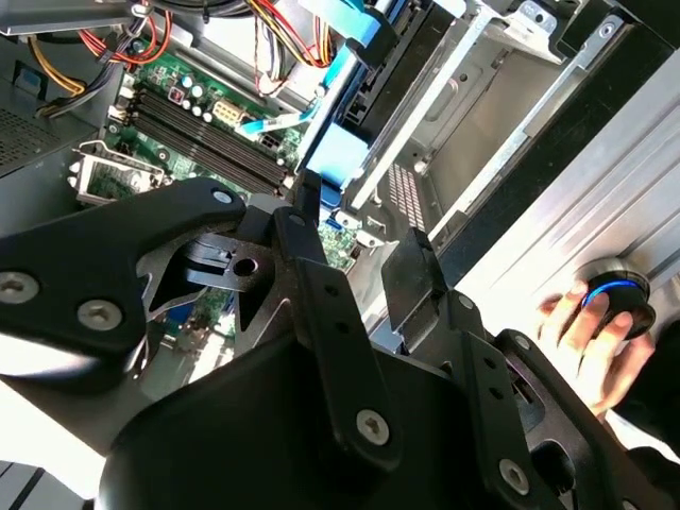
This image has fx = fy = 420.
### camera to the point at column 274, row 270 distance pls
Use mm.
111

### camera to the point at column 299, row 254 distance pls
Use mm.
101

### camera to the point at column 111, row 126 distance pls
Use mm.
346

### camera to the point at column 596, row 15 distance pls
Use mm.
157

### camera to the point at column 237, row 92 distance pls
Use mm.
331

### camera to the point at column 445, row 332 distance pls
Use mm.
107

